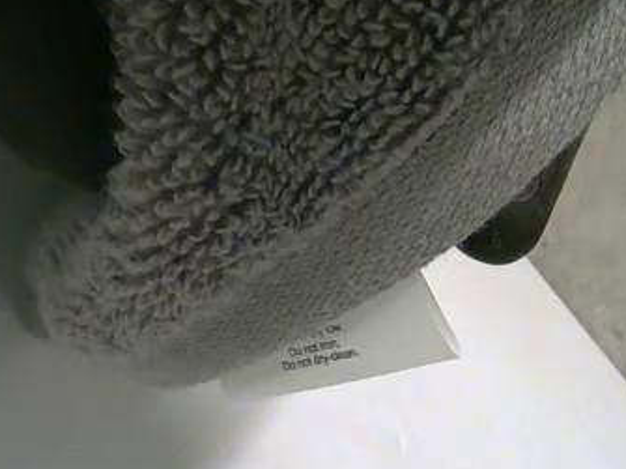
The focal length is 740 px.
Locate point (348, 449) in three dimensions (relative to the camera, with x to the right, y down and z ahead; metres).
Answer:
(0.013, 0.077, 0.265)

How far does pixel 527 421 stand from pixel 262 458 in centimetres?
22.1

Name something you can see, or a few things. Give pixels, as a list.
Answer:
- gathered cloth (370, 64)
- white care label (337, 341)

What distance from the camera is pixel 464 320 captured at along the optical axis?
16.76 inches

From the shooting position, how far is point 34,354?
0.187 meters

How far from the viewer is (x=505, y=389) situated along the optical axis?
408 millimetres

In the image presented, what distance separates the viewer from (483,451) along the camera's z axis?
0.341 meters

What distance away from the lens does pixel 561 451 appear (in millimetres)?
416

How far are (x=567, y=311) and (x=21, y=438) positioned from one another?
524 millimetres

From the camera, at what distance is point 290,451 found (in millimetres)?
242

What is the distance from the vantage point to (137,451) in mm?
195

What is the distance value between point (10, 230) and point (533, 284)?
47.0cm

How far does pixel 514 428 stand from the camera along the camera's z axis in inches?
15.16

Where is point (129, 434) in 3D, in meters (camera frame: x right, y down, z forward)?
(-0.050, 0.054, 0.196)
